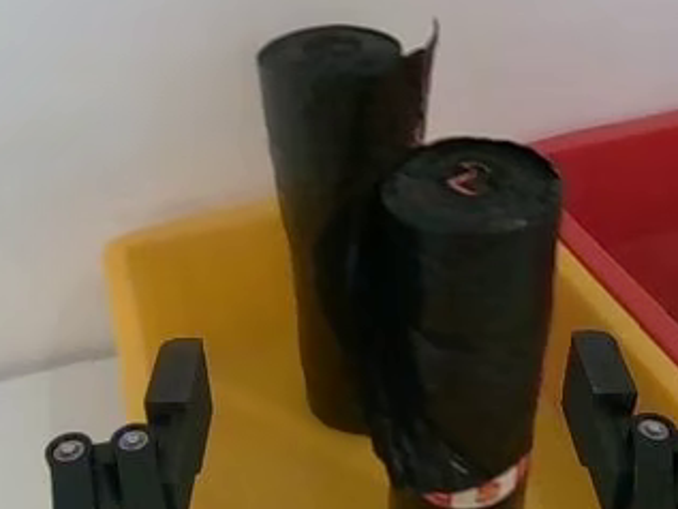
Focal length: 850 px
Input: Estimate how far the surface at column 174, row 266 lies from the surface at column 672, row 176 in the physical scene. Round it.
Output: It comes to 10 inches.
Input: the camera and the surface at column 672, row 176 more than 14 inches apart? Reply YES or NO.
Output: YES
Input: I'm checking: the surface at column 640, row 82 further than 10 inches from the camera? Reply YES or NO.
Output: YES
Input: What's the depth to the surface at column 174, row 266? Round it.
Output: 15 inches from the camera.
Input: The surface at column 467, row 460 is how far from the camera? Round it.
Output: It's about 9 inches away.
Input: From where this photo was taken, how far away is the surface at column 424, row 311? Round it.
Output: 8 inches, roughly.
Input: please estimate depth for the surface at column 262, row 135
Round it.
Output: About 15 inches from the camera.
